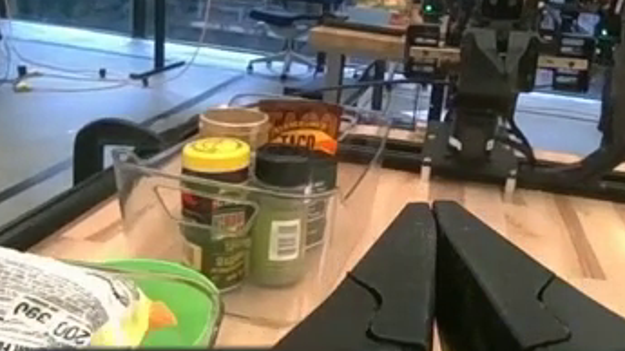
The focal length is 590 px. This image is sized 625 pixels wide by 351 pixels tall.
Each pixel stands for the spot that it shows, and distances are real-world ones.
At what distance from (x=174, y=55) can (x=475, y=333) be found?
4.837 m

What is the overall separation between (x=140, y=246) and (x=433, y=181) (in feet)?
1.253

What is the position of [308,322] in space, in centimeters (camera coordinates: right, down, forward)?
(0.0, 1.6, 6.5)

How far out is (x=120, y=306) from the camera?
25.8cm

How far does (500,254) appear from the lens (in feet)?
0.264

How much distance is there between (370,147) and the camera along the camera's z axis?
78.5 cm

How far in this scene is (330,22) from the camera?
216.7 cm

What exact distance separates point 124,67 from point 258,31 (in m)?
1.073

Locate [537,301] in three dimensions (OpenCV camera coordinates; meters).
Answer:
(0.026, 0.015, 0.067)

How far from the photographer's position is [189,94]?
13.813 feet

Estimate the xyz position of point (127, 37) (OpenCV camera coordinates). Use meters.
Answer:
(-1.470, -1.122, 4.844)

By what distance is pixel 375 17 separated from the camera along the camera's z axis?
7.247ft

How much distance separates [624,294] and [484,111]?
0.294 metres

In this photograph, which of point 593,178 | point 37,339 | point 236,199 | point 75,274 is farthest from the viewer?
point 593,178

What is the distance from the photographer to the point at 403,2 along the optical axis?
7.577 ft

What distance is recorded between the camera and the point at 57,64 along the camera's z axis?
466.4cm

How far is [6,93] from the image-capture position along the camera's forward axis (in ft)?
13.430

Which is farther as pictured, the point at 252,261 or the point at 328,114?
the point at 328,114

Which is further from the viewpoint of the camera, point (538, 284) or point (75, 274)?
point (75, 274)

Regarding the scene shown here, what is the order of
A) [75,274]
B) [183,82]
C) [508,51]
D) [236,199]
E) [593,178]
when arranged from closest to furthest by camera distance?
1. [75,274]
2. [236,199]
3. [508,51]
4. [593,178]
5. [183,82]

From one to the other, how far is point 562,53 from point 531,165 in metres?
0.225

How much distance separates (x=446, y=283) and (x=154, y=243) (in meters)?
0.416

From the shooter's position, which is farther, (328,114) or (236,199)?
(328,114)
